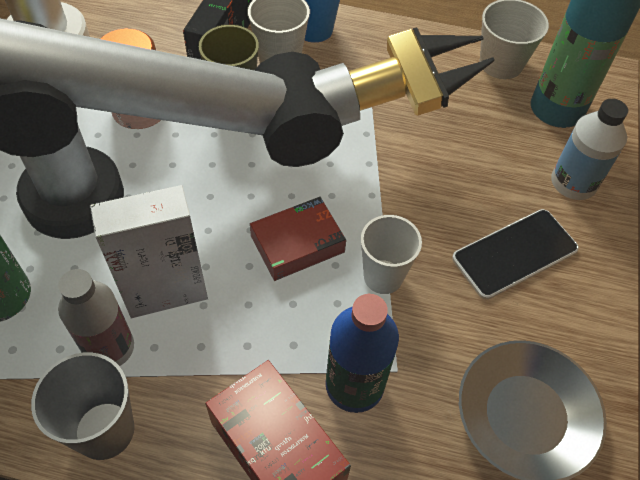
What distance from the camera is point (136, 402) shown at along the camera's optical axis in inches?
28.98

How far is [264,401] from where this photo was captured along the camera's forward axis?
2.217 ft

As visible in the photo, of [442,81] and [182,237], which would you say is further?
[442,81]

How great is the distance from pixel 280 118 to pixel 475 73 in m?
0.238

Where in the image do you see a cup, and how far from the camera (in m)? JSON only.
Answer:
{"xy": [85, 405], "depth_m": 0.716}

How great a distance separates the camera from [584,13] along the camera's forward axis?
817 mm

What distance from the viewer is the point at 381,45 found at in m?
1.035

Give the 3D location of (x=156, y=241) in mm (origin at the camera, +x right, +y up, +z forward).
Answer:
(-156, -1, 677)

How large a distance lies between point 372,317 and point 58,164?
0.391 metres

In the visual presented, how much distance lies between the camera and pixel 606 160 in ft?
2.720

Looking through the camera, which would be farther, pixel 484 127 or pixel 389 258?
pixel 484 127

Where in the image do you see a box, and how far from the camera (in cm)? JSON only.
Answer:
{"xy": [150, 250], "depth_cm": 68.7}

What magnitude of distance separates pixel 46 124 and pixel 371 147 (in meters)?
0.410

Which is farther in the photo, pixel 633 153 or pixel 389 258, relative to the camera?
pixel 633 153

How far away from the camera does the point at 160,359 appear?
76.0 centimetres

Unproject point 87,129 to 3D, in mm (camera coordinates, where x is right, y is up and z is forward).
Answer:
(-304, 145, 929)

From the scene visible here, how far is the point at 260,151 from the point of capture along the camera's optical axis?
91.8 cm

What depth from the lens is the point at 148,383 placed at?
2.453 ft

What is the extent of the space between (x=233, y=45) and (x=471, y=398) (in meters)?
0.518
